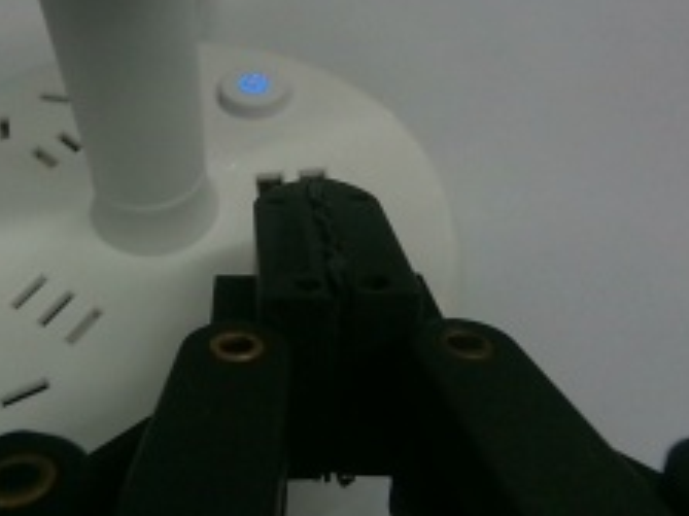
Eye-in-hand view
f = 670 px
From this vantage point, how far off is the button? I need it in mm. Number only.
143
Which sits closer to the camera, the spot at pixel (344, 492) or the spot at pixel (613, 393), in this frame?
spot at pixel (344, 492)
